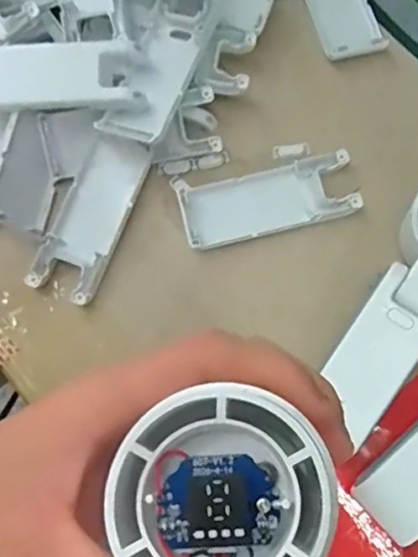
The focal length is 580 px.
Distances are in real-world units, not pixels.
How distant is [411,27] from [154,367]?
33.2 centimetres

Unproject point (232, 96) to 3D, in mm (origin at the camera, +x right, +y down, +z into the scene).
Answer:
(16, -115, 376)

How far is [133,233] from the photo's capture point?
358 millimetres

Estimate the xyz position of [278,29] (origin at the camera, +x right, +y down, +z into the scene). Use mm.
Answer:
(46, -162, 390)

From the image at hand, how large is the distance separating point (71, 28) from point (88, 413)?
0.278 metres

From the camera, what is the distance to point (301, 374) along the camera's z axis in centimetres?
16.0

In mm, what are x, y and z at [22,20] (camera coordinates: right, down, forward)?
(-108, -150, 361)

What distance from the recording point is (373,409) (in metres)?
0.298

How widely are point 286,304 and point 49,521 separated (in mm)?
219

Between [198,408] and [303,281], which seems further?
[303,281]

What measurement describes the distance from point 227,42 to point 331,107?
0.252 ft

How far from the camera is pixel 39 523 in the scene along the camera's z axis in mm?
152

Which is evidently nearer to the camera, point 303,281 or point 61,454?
point 61,454

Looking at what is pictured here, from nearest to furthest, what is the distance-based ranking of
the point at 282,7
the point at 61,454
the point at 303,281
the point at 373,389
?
the point at 61,454 < the point at 373,389 < the point at 303,281 < the point at 282,7

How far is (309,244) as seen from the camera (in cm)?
35.3

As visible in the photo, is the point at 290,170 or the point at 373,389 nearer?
the point at 373,389

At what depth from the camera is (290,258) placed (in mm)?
353

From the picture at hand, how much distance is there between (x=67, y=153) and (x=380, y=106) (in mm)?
201

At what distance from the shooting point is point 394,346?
0.983ft

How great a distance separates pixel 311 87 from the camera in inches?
14.98

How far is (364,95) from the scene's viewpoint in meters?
0.379

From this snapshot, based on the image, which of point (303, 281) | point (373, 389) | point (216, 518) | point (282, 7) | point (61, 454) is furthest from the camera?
point (282, 7)

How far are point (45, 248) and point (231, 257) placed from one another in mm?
110
